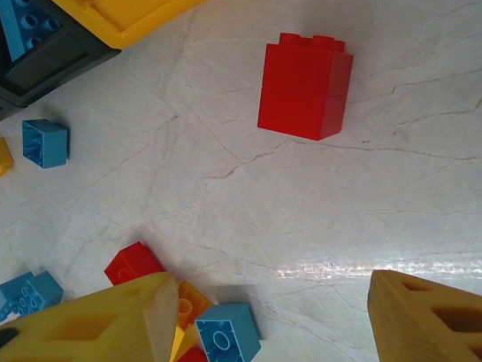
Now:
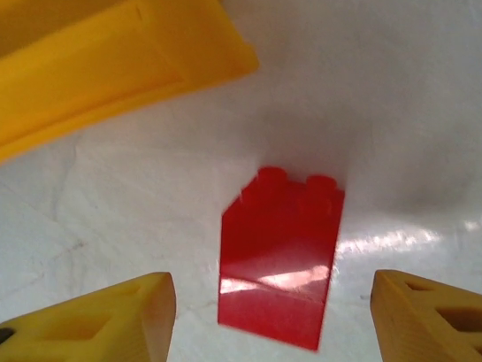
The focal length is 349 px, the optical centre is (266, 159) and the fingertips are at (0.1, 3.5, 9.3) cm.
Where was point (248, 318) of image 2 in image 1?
[277, 119]
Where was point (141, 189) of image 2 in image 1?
[221, 69]
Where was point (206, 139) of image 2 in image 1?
[266, 27]
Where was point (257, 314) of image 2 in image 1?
[282, 115]
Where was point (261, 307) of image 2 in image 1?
[285, 109]
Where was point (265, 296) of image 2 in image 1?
[289, 99]
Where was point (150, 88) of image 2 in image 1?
out of view
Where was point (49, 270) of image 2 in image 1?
[152, 140]
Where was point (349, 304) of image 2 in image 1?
[353, 147]
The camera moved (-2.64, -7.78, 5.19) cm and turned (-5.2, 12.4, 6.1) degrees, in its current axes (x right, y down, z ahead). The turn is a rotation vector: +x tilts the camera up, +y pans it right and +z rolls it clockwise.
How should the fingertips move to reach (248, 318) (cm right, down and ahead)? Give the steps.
Match in image 1: (277, 119)
Lens distortion: small
Corrected for the turn = (277, 119) rotated by (5.2, -12.4, -6.1) degrees = (194, 89)
Parallax in y = 89 - 318 = -229 px
Pixels from centre = 89 - 159 = -70 px
Depth = (focal length × move down - pixels from centre × move ahead) / parallax = (349 × (-7.78) - (-70) × 5.19) / (-229) = (-2715.22 - (-363.3)) / (-229) = -2351.92 / (-229) = 10.3 cm
Right of the camera = (x - centre x) × depth / focal length = (248 - 266) × 10.3 / 349 = -0.5 cm
Down from the camera = (y - centre y) × depth / focal length = (318 - 159) × 10.3 / 349 = 4.7 cm
From the fingertips = (right, down, depth) - fingertips = (-0.5, 4.7, 10.3) - (0.1, 3.5, 9.3) = (-0.6, 1.2, 1.0) cm
Is that point where the fingertips would close? maybe
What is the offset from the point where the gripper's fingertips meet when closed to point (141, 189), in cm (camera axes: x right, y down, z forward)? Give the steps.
Match in image 1: (221, 69)
Lens distortion: small
Corrected for the turn = (221, 69) rotated by (5.2, -12.4, -6.1) degrees = (126, 38)
Parallax in y = 38 - 189 = -151 px
Pixels from centre = 38 - 159 = -121 px
Depth = (focal length × move down - pixels from centre × move ahead) / parallax = (349 × (-7.78) - (-121) × 5.19) / (-151) = (-2715.22 - (-627.99)) / (-151) = -2087.23 / (-151) = 13.8 cm
Right of the camera = (x - centre x) × depth / focal length = (141 - 266) × 13.8 / 349 = -4.9 cm
Down from the camera = (y - centre y) × depth / focal length = (189 - 159) × 13.8 / 349 = 1.2 cm
From the fingertips = (right, down, depth) - fingertips = (-4.9, 1.2, 13.8) - (0.1, 3.5, 9.3) = (-5.0, -2.3, 4.5) cm
Is that point where the fingertips would close? no
